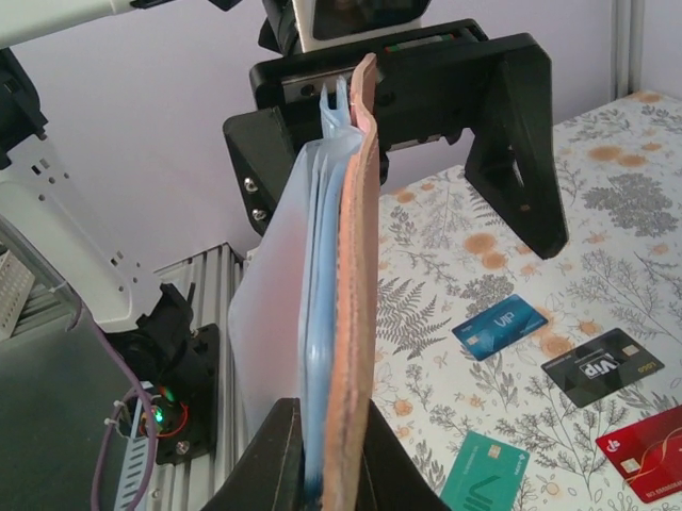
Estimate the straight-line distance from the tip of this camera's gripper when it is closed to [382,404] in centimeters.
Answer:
39.5

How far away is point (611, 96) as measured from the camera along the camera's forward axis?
2.616ft

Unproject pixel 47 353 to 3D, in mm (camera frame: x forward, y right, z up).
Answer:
(738, -491, -165)

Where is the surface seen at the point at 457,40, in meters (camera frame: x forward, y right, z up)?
(0.187, 0.047, 0.087)

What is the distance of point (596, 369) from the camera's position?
0.424 metres

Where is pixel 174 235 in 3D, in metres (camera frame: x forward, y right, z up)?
(0.792, -0.294, 0.035)

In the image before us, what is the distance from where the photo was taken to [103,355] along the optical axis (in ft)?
2.243

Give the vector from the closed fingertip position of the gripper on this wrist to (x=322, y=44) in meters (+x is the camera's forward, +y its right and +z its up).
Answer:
(0.098, -0.006, 0.124)

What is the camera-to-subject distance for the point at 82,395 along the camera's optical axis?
628mm

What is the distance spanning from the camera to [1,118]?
1.092ft

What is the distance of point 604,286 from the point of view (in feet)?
1.610

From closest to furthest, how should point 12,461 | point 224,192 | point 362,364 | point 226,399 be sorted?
point 362,364 < point 226,399 < point 12,461 < point 224,192

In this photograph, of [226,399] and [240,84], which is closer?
[226,399]

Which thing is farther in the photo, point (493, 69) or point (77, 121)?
point (77, 121)

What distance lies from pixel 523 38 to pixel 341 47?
0.237 ft

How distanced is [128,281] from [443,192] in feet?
1.579

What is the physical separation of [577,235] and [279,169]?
50.0 cm

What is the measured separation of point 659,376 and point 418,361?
0.699 feet

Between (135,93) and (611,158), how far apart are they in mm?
679

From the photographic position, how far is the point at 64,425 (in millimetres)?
592

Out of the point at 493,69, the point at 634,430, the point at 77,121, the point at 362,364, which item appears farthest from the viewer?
the point at 77,121

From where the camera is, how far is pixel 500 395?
17.14 inches

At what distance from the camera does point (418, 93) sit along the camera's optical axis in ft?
0.617

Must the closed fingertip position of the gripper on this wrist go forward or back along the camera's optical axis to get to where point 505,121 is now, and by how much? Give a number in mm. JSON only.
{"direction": "forward", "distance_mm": 91}

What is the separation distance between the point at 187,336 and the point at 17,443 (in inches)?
12.44

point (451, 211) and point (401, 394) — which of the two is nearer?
point (401, 394)

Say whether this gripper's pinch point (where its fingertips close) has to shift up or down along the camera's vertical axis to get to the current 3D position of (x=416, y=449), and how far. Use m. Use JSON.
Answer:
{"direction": "down", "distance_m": 0.144}
